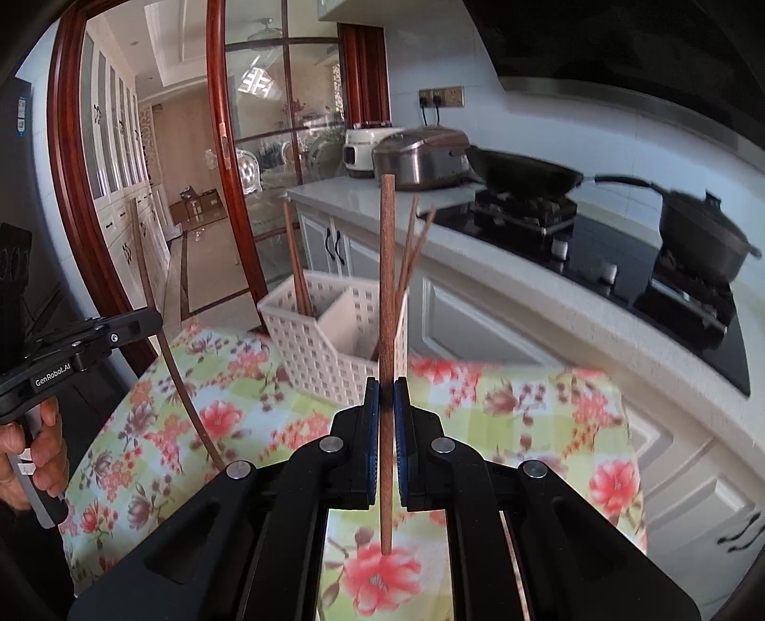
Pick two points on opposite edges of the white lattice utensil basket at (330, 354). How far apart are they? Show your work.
Actual size ≈ 16.1 cm
Opposite edges: (317, 398), (318, 271)
Size in pixels = √((318 − 317)² + (398 − 271)²) = 127 px
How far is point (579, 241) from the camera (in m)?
0.53
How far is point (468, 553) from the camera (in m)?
0.04
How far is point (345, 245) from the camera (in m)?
0.94
